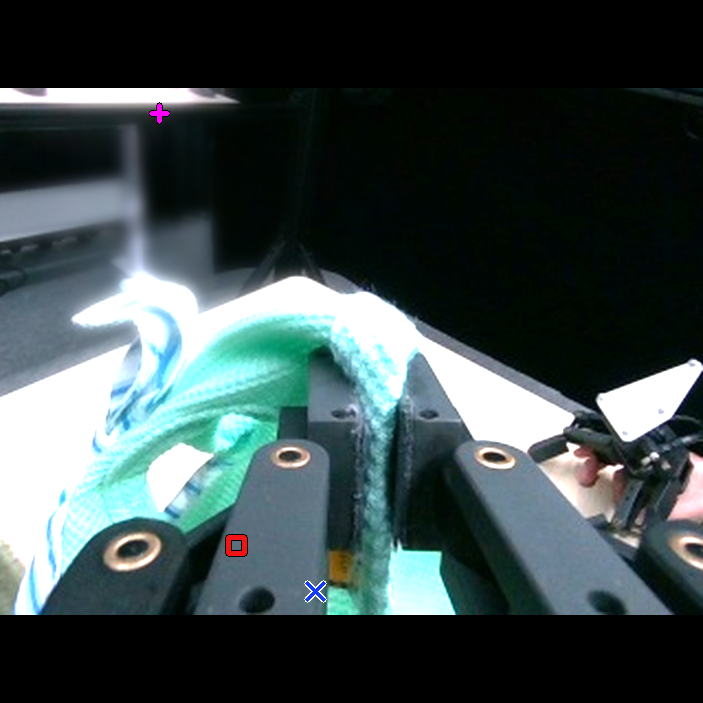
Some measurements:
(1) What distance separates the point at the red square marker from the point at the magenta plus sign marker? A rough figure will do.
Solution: 1429 mm.
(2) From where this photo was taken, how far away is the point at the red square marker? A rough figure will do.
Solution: 54 mm.
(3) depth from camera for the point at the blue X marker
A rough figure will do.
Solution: 48 mm.
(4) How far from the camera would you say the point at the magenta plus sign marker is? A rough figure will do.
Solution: 1224 mm.
